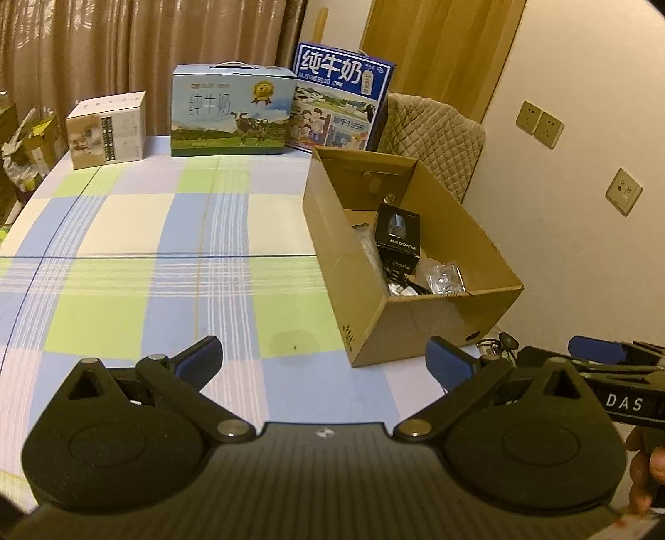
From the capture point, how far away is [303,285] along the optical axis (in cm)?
44.2

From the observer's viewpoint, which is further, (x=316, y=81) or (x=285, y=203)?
(x=316, y=81)

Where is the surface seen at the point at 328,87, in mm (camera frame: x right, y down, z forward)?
(8, -407, 632)

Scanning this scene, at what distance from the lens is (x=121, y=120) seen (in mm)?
501

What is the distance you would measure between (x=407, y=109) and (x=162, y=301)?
75.9 cm

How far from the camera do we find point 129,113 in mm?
500

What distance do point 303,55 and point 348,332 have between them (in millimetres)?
611

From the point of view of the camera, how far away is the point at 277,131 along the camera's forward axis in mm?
671

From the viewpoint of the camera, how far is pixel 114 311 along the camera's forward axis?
33.3cm

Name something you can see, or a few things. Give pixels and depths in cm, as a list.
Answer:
- black product box (396, 234): 49.8 cm
- checked tablecloth (166, 266): 40.9 cm
- open cardboard box (419, 327): 32.7 cm
- small white box (108, 129): 49.8 cm

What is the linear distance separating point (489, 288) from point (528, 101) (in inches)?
28.05

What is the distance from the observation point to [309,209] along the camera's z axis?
51.9cm

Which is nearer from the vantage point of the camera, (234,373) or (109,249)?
(234,373)

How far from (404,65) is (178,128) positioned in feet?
1.982

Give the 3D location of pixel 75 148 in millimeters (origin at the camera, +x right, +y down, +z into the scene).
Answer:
(-547, -254, 481)

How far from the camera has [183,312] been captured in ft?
1.193

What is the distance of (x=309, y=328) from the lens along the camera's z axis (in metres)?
0.391

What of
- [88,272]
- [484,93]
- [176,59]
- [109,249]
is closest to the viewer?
[88,272]
